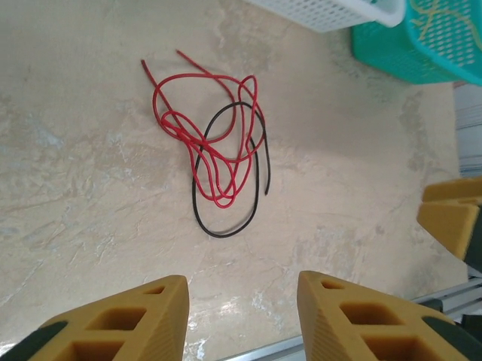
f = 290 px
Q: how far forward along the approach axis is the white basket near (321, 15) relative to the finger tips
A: 344 mm.
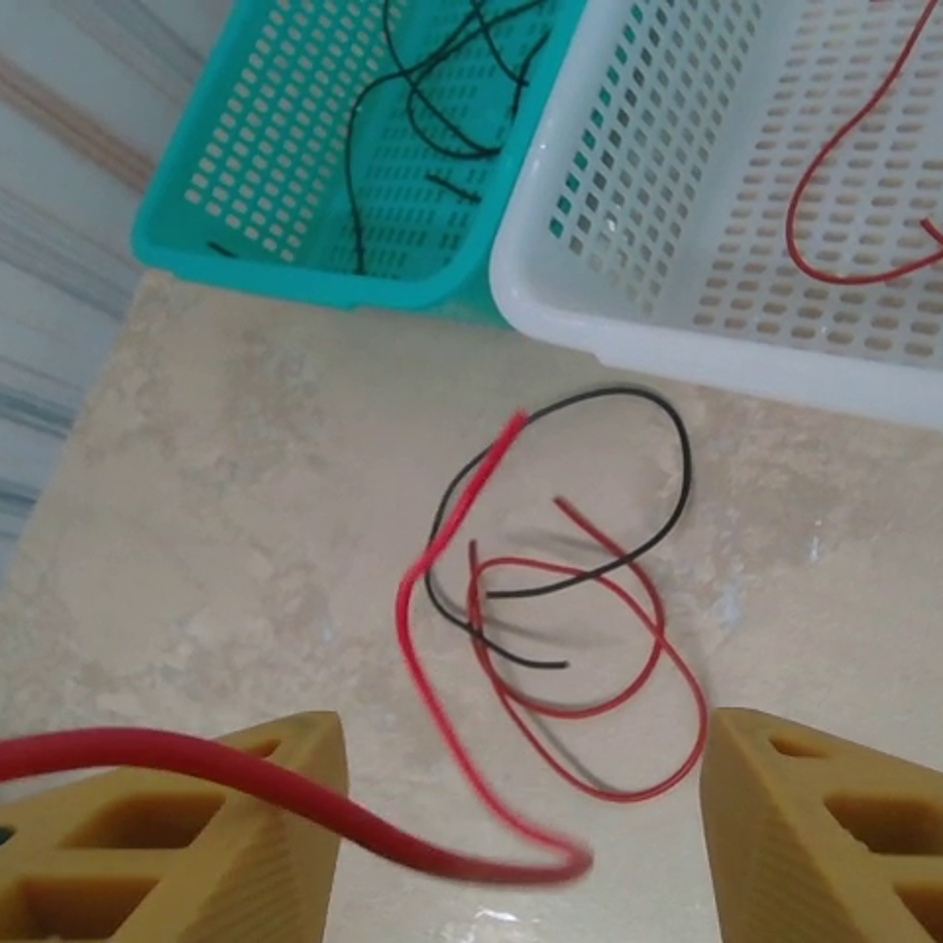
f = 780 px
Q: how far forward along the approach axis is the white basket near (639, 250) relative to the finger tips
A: 294 mm.
